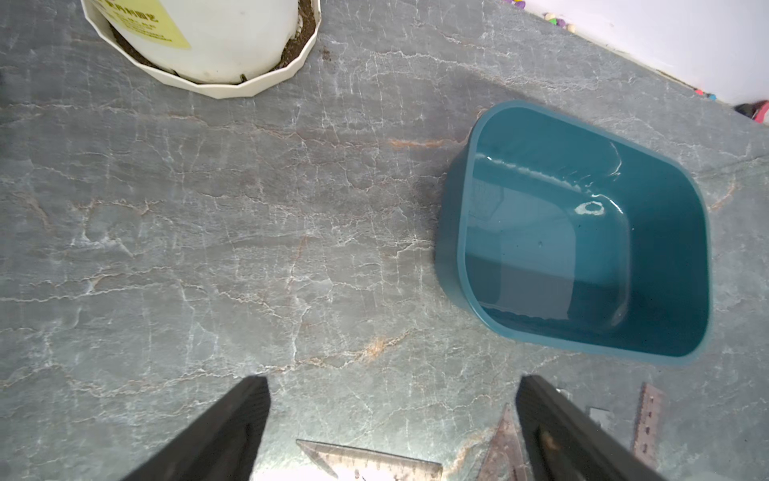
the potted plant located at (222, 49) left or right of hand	left
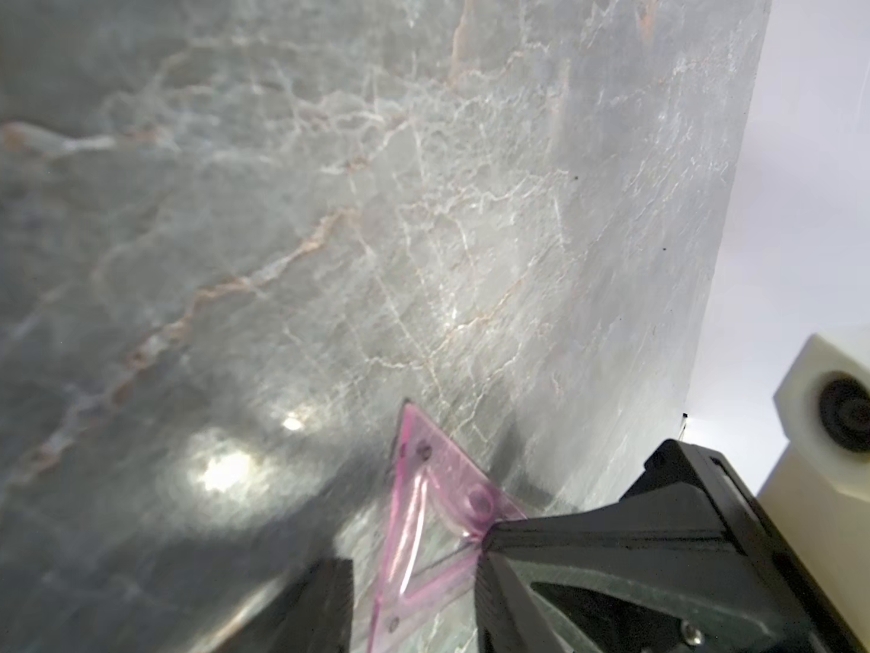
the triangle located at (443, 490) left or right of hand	right
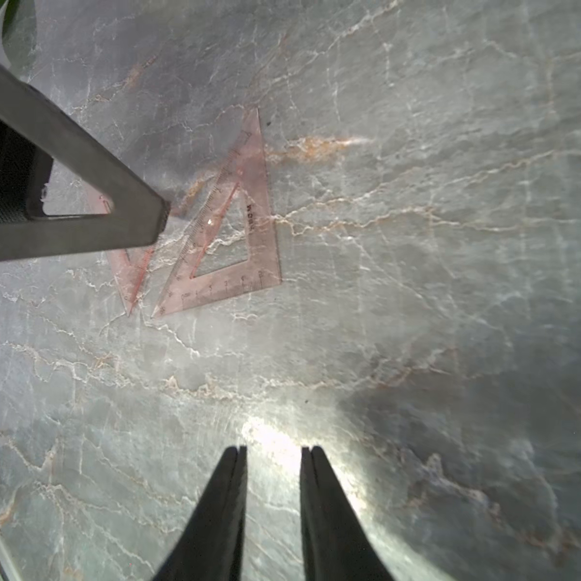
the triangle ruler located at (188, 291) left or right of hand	left
